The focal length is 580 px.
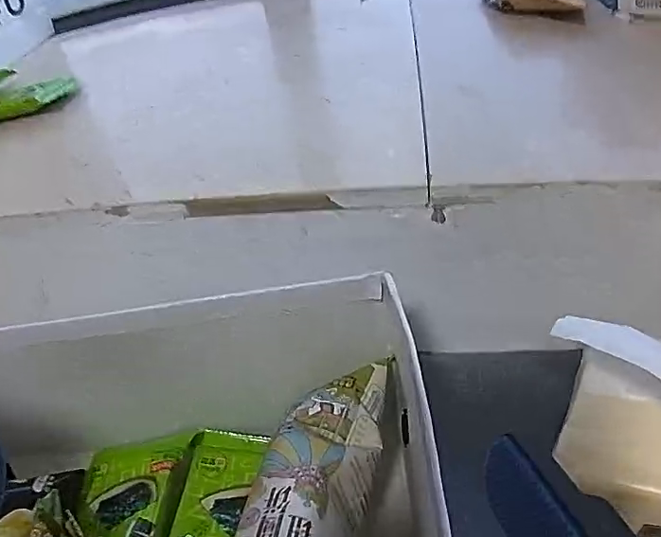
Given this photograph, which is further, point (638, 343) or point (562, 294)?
point (562, 294)

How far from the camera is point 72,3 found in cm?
81.7

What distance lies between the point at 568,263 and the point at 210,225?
21.3cm

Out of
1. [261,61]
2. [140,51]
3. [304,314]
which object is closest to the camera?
[304,314]

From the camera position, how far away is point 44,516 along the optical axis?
262mm

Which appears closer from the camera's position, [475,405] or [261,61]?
[475,405]

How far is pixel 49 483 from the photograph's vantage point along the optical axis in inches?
11.28

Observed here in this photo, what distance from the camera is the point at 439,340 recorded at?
1.241ft

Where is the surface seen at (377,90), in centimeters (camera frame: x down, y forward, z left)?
(-13.0, 41.6, -3.7)

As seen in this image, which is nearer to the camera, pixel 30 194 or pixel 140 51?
pixel 30 194

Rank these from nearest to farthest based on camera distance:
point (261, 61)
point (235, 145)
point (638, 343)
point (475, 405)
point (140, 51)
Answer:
point (638, 343) < point (475, 405) < point (235, 145) < point (261, 61) < point (140, 51)

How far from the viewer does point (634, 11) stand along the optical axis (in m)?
0.489

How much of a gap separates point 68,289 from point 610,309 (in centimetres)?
36.9

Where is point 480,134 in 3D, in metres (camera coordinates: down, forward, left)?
(-0.082, 0.348, -0.095)

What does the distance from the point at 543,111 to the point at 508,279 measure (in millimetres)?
118

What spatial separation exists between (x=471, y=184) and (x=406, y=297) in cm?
8.5

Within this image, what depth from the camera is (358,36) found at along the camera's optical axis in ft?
1.709

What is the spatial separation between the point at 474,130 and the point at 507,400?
16.8 cm

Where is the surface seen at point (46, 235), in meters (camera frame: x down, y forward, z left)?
(-0.023, 0.359, 0.189)

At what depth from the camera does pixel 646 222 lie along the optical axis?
11.79 inches

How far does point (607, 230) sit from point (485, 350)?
0.391ft

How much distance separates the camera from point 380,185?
31.6cm

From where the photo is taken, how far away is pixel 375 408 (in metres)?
0.280
